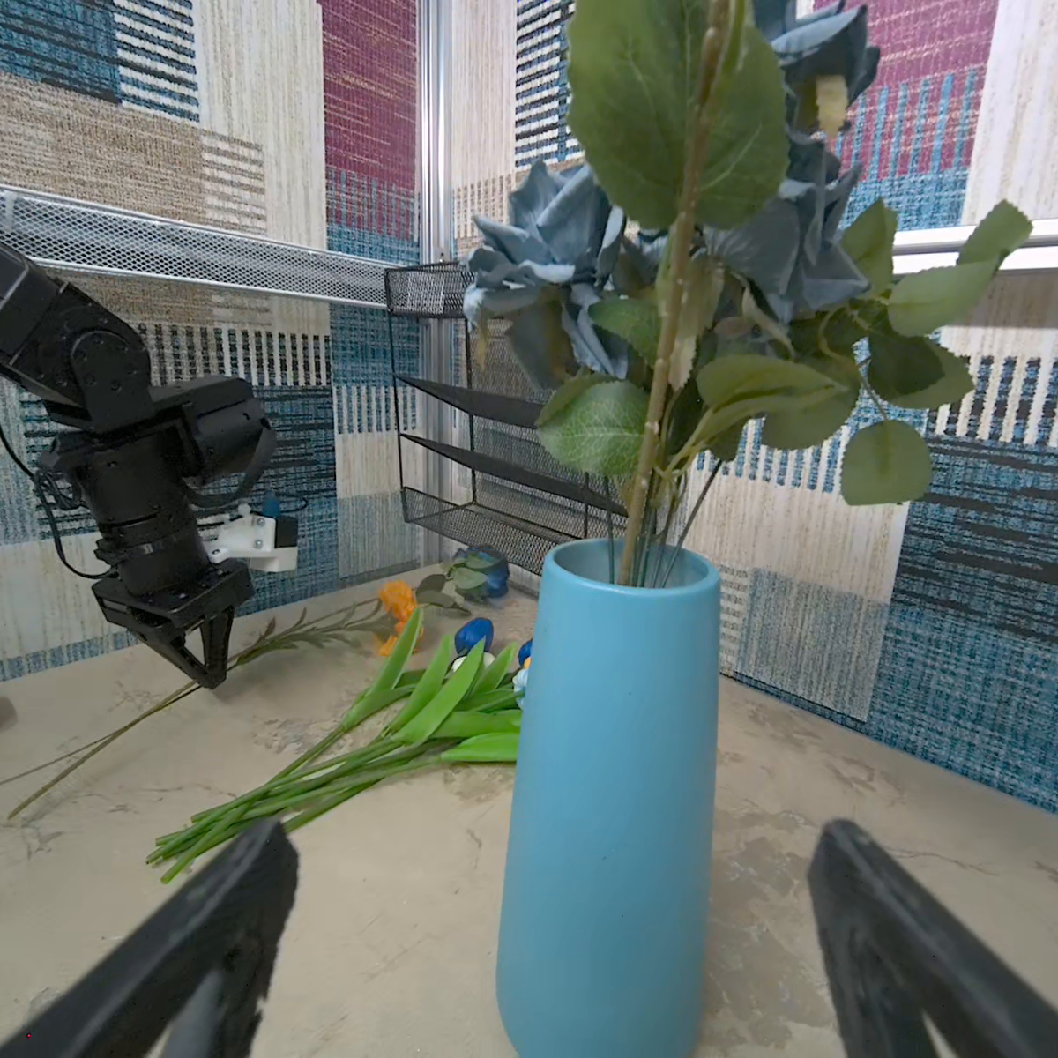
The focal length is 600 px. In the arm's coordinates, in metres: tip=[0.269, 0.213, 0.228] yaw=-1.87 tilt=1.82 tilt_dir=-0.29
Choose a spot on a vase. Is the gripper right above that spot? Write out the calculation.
Vase: at (609, 778)
Spot straight below the gripper: below the picture
Offset right in the picture ≈ 0.028 m
Offset up in the picture ≈ 0.116 m
Picture right, in the arm's axes = (cos(yaw), sin(yaw)) = (cos(-1.87), sin(-1.87)) = (-0.295, -0.956)
Picture up, in the arm's axes = (-sin(yaw), cos(yaw)) = (0.956, -0.295)
Move = offset right · picture right + offset up · picture up = 0.028 · (-0.295, -0.956) + 0.116 · (0.956, -0.295) = (0.103, -0.061) m
New position = tip + move = (0.269, 0.213) + (0.103, -0.061) = (0.372, 0.152) m
Length of the move = √(0.103² + (-0.061)²) = 0.120 m
Lined up (within 0.02 m)? 0.120 ≥ 0.02, so no
